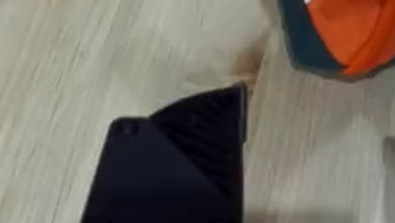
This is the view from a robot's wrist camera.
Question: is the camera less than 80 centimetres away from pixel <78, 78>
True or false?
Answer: true

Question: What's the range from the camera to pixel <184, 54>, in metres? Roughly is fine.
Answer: Approximately 0.33 metres.

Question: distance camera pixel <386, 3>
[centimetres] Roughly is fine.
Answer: Depth: 25 centimetres.

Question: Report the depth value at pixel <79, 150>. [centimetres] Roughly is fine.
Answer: Its depth is about 32 centimetres.

